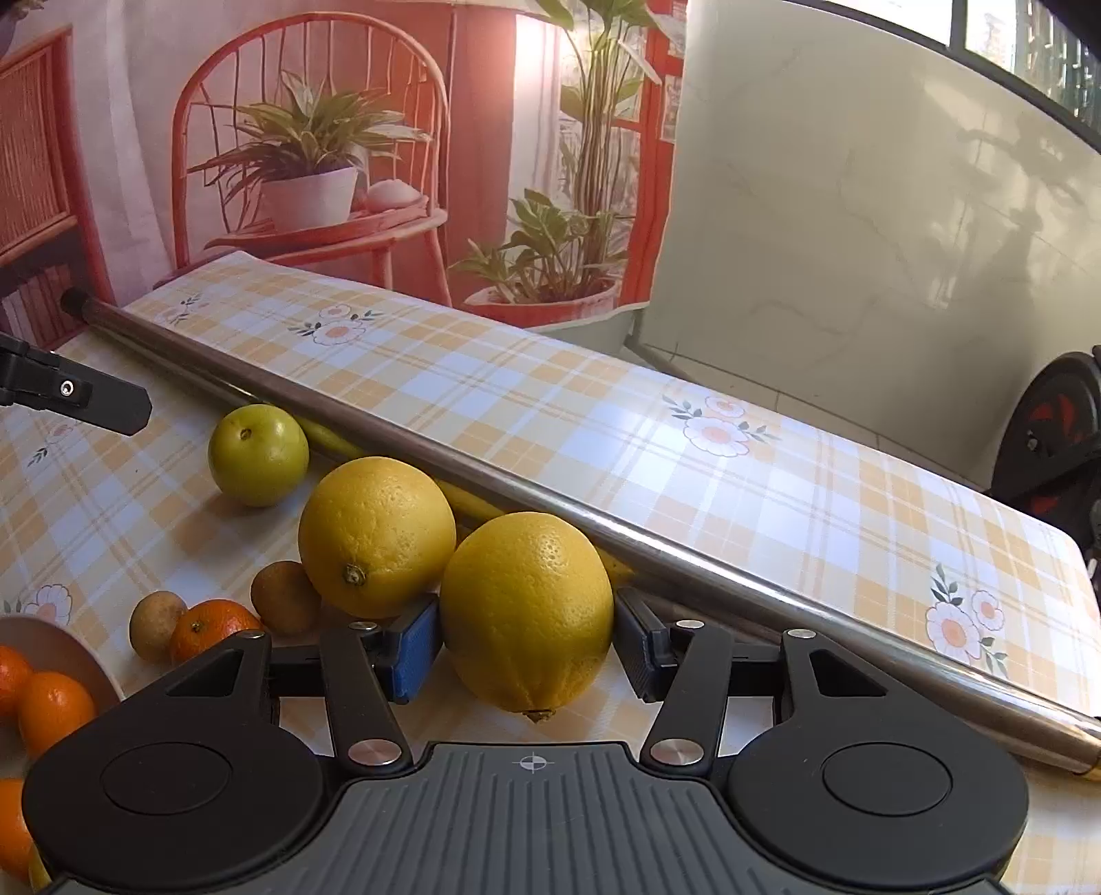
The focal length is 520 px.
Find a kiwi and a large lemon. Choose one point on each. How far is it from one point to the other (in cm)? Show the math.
Kiwi: pixel (284, 597), depth ≈ 16.2 cm
Large lemon: pixel (376, 527), depth ≈ 15.2 cm
Gap across the image ≈ 4.7 cm
Depth gap = 16.2 - 15.2 = 1.0 cm
Total distance = √(gap across the image² + depth gap²) = √(4.7² + 1.0²) = 4.8 cm
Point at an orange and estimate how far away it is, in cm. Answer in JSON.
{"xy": [208, 623], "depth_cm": 14.4}
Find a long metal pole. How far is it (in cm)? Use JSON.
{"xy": [743, 597], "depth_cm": 16.5}
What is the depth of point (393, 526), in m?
0.153
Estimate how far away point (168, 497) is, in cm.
22.3
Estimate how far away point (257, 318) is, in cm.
37.0
